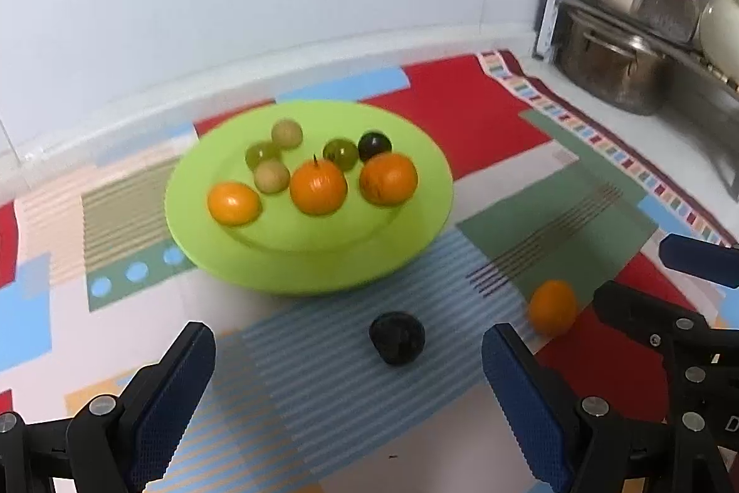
Q1. To avoid crossing, the arm entering from the image's right edge should take which object, the loose orange seen at (554, 307) or the loose dark fruit seen at (397, 338)?
A1. the loose orange

Q2. If the loose orange seen at (554, 307) stays put and the loose dark fruit seen at (397, 338) is nudged sideways toward it, is the loose dark fruit seen at (397, 338) nudged left or right?
A2. right

Q3. If one sentence says the green plate seen at (241, 263) is not left of centre and another says the green plate seen at (241, 263) is not right of centre, which sentence is wrong, the first or the second?
A3. the first

Q4. Would you need to subtract from the green plate seen at (241, 263)'s x-coordinate to reach the centre's x?
A4. no

